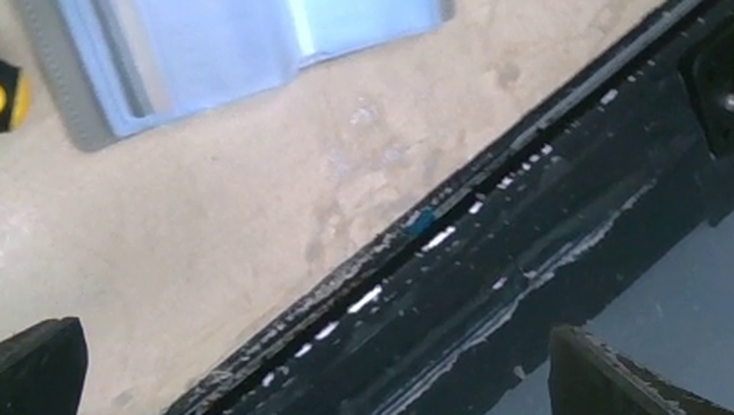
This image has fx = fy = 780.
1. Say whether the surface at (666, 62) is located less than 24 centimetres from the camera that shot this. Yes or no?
no
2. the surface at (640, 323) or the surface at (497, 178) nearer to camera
the surface at (497, 178)
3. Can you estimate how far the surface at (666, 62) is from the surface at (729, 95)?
about 5 centimetres
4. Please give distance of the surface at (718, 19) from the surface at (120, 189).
about 31 centimetres
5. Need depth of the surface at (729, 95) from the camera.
about 42 centimetres
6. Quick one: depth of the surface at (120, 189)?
about 29 centimetres
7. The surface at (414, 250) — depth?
about 37 centimetres
